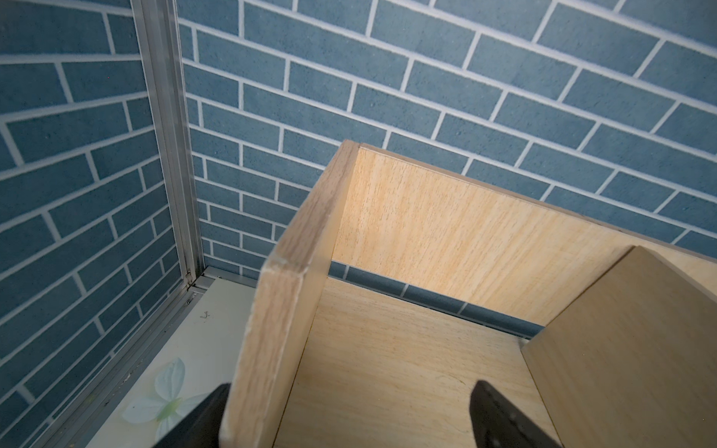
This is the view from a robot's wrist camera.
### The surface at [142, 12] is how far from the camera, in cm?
~30.8 cm

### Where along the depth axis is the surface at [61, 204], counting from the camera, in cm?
~27.7 cm

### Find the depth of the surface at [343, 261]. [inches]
~7.9 in

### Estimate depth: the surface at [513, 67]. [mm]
~316 mm

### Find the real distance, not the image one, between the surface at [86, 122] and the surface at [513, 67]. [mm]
~493 mm

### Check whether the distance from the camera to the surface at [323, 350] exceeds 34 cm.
no

